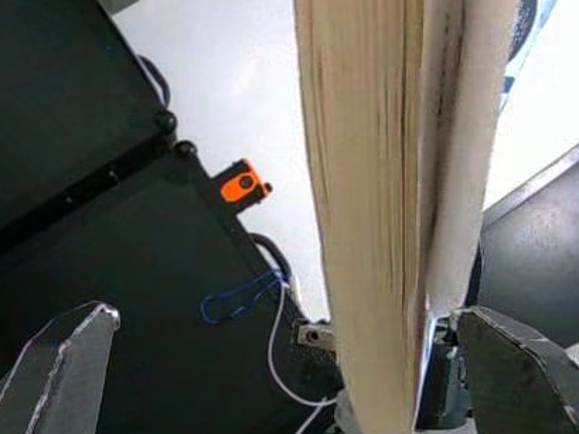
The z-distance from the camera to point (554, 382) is 81 millimeters.
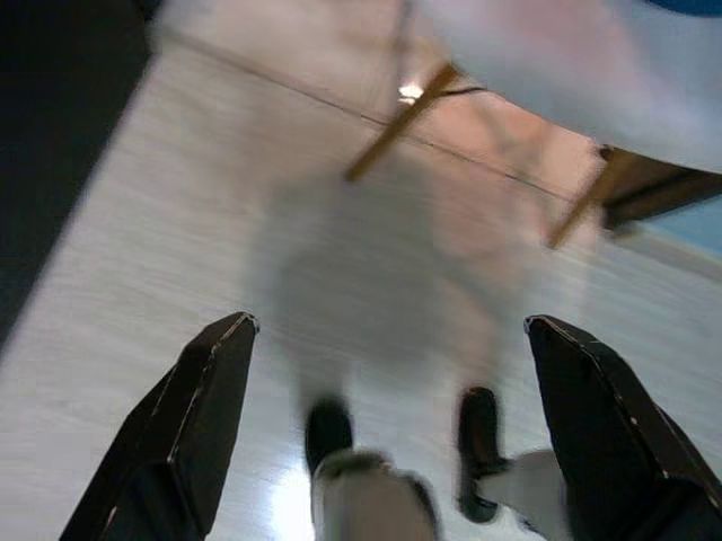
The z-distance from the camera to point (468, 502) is 607 millimeters.
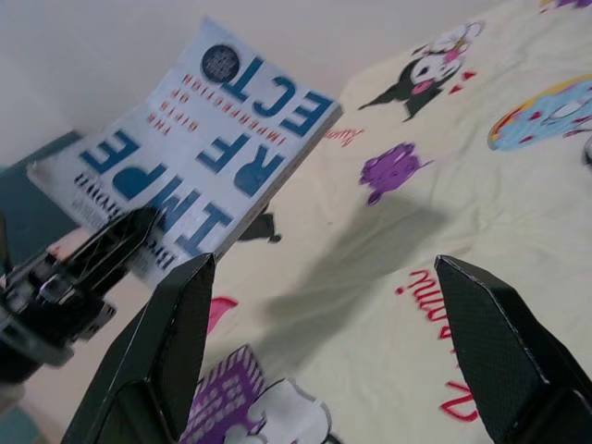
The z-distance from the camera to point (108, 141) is 311 millimeters.
